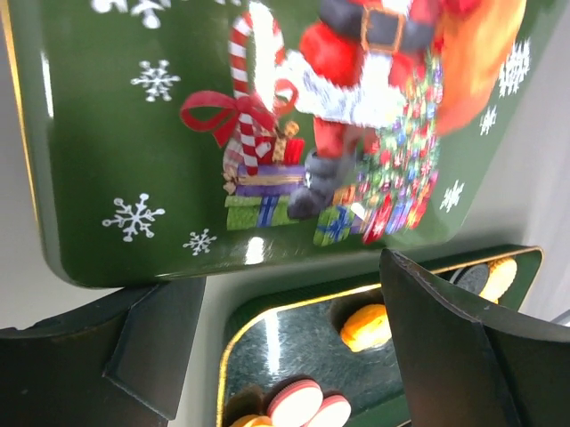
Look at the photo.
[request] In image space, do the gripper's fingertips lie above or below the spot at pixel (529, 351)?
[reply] The gripper's fingertips appear above the spot at pixel (529, 351) in the image.
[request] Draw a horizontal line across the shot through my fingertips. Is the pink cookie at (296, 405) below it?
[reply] Yes.
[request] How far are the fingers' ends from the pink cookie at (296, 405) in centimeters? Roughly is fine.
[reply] 16 cm from the fingertips.
